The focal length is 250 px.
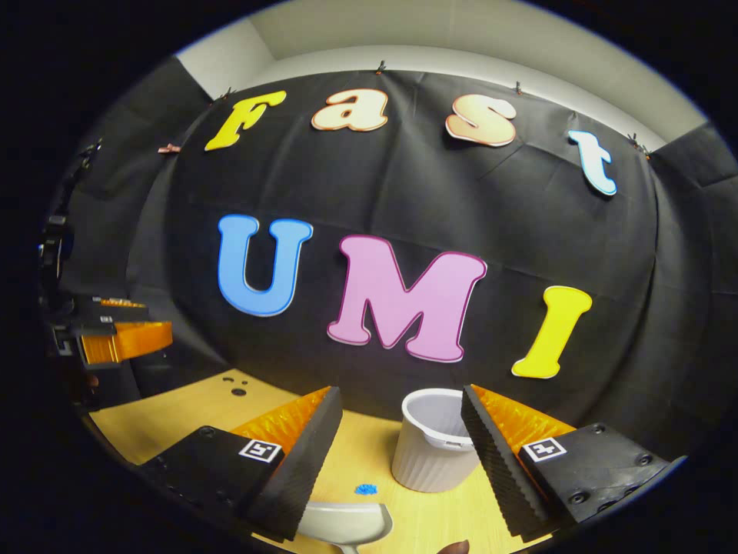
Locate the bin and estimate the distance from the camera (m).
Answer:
(434, 449), 0.302 m

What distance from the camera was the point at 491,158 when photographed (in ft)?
1.633

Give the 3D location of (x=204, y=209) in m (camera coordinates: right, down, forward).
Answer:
(-0.586, -0.266, 0.692)

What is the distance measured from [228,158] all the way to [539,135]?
975 millimetres

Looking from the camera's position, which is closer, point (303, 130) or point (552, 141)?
point (552, 141)

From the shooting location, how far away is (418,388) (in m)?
0.617

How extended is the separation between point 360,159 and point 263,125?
409 millimetres

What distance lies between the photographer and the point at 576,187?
444 millimetres

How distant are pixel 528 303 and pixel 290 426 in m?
0.605

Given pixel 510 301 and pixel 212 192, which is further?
pixel 212 192

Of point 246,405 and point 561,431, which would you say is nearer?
point 561,431

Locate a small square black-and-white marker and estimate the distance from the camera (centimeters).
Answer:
(260, 449), 6.3 centimeters

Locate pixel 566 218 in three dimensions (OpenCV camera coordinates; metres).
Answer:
(0.502, -0.180, 0.464)

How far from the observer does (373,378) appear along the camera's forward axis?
0.650 metres

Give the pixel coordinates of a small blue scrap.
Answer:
[366, 488]

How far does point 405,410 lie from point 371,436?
1.006 ft

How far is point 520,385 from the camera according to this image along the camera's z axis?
54.0 cm

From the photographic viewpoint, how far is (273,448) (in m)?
0.066

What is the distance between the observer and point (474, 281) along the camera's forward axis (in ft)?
1.773

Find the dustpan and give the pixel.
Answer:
[342, 522]

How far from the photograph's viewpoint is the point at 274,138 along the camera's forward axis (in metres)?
0.607
